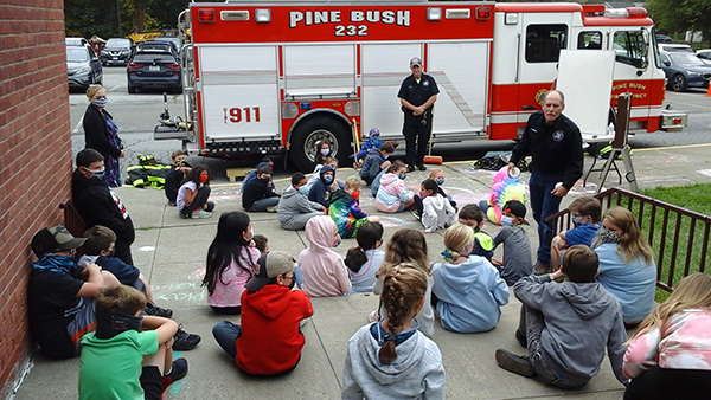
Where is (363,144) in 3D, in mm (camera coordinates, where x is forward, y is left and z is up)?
(12711, -136, 970)

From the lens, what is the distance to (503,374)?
5.05 m

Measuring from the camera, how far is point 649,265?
5.65m

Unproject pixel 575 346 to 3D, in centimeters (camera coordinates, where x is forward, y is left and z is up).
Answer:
(468, -142, -95)

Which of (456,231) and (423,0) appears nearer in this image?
(456,231)

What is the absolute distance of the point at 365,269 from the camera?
6840 mm

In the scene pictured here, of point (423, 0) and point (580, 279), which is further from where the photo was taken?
point (423, 0)

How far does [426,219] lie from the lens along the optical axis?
30.9ft

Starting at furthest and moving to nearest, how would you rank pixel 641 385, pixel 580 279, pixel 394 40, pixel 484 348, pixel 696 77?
1. pixel 696 77
2. pixel 394 40
3. pixel 484 348
4. pixel 580 279
5. pixel 641 385

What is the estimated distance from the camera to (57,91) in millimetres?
6727

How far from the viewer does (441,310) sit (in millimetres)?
5832

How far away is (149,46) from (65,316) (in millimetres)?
25678

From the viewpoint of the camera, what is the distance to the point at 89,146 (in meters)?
9.17

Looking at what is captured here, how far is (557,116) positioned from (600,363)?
3309mm

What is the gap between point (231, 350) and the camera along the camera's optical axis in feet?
16.9

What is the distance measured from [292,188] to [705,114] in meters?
17.1

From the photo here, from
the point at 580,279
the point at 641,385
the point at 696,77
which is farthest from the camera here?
the point at 696,77

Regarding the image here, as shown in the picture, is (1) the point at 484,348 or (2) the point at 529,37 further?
(2) the point at 529,37

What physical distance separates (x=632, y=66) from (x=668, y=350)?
39.3ft

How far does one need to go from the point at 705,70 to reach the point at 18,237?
28862mm

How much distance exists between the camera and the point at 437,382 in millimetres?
3582

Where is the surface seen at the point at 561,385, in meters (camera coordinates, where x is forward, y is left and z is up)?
(4.84, -1.38, -1.24)

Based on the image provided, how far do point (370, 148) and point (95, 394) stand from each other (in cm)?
876
